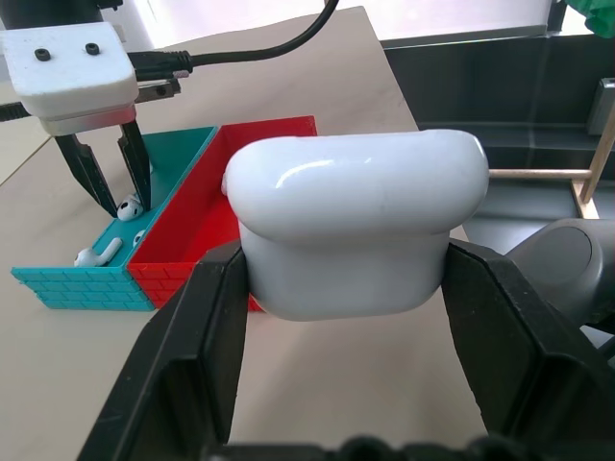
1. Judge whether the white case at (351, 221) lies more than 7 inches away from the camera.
no
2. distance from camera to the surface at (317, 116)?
~13.3 inches
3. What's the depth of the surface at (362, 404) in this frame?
~5.5 inches
